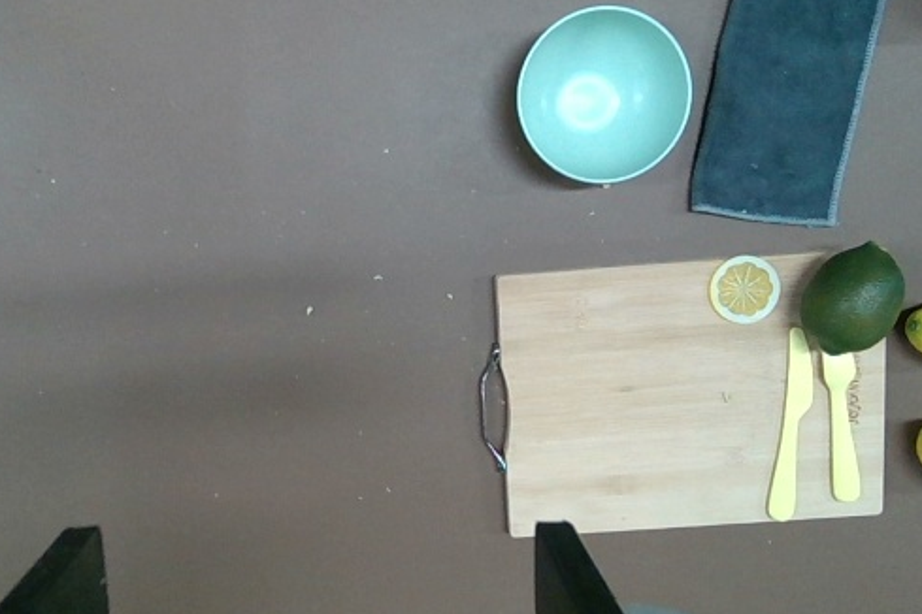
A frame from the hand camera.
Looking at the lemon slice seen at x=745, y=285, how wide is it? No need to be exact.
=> Probably around 6 centimeters.
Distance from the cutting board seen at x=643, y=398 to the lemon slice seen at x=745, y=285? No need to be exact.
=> My estimate is 13 centimeters.
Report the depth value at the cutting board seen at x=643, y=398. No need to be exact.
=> 63 centimeters from the camera.
